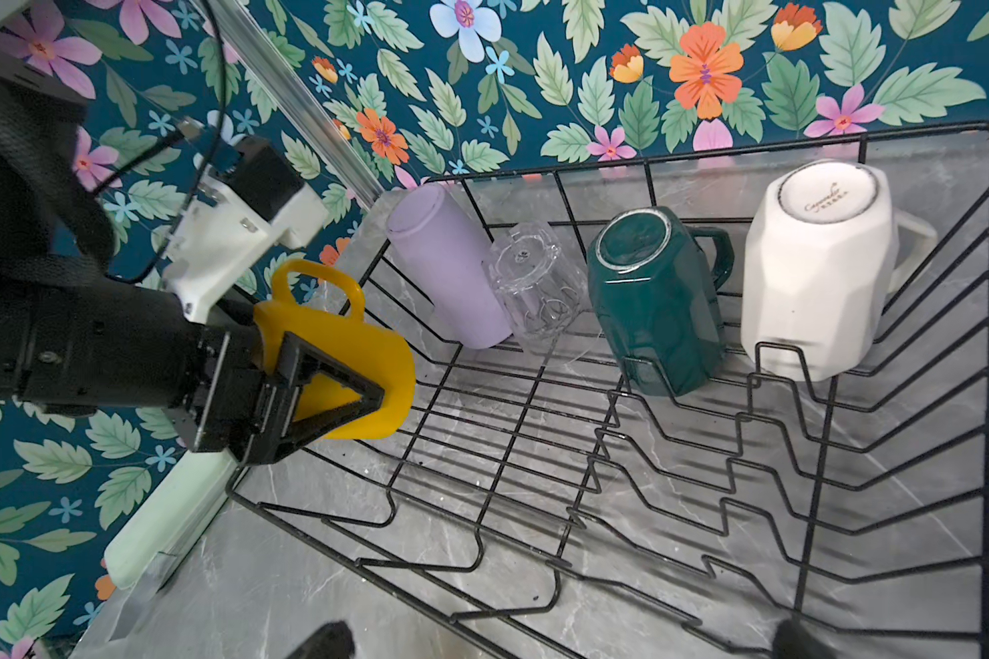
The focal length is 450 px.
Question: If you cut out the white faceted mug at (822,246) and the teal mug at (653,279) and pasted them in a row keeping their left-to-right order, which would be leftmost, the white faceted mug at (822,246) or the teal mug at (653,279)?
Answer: The teal mug.

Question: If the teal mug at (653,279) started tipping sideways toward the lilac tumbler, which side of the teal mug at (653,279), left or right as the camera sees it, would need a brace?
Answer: Left.

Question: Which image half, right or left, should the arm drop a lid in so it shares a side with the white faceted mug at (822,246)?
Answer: Right.

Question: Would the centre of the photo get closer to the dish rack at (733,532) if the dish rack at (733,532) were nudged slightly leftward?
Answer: Yes.

